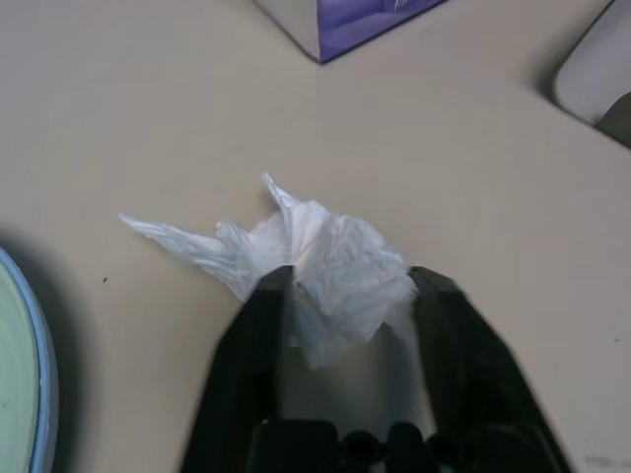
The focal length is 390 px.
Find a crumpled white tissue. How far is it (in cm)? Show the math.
Position in the image: (320, 260)
Edges: (235, 296), (309, 201)
Size in pixels = √((309 - 235)² + (296 - 201)²) = 120 px
Real size ≈ 4.2 cm
Depth = focal length · real size / size in pixels = 390 · 4.2 / 120 = 13.7 cm
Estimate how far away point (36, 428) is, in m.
0.106
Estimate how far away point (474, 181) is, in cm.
15.7
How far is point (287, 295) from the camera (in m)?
0.102
